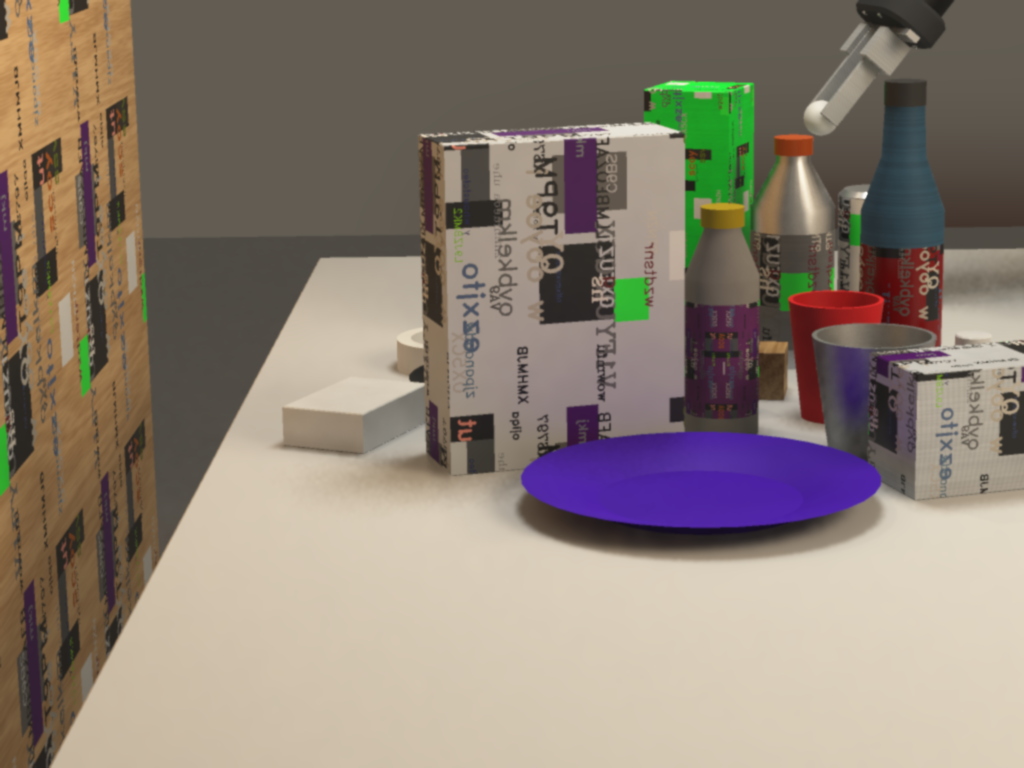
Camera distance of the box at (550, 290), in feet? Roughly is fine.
Roughly 5 ft

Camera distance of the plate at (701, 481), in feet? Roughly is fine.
Roughly 5 ft

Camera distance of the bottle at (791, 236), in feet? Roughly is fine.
Roughly 6 ft

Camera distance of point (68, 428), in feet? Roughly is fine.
Roughly 6 ft

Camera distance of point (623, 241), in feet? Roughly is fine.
Roughly 5 ft

